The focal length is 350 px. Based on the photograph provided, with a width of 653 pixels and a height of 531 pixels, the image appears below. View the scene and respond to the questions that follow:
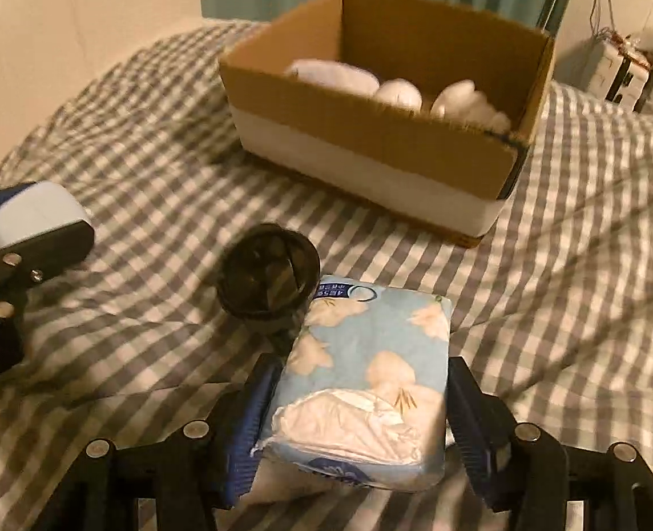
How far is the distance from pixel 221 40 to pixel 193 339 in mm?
446

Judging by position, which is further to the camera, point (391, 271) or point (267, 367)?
point (391, 271)

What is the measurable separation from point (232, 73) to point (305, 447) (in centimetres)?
23.2

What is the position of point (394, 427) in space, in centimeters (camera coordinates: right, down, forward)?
(1.8, 4.4, 8.6)

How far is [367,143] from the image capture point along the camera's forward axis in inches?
8.27

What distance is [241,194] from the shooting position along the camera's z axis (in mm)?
277

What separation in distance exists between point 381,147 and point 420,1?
0.635 feet

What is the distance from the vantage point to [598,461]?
0.182 ft

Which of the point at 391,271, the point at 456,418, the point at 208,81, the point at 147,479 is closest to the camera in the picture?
the point at 147,479

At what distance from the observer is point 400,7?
269mm

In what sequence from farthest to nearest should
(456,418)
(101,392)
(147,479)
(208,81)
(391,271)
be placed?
(208,81), (391,271), (101,392), (456,418), (147,479)

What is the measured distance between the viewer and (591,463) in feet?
0.182

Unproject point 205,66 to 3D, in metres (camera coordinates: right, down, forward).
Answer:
(-0.163, -0.258, 0.382)

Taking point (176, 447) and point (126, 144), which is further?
point (126, 144)

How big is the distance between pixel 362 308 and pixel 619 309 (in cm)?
19.1

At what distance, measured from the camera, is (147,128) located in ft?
1.080

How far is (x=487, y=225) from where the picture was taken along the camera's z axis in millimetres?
217

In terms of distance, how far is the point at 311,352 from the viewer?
0.104 metres

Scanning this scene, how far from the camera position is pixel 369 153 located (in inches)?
8.51

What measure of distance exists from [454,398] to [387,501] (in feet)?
0.218

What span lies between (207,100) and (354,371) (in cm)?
36.7

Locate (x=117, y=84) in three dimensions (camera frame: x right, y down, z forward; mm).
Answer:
(-318, -269, 400)

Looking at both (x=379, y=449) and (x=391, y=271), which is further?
(x=391, y=271)
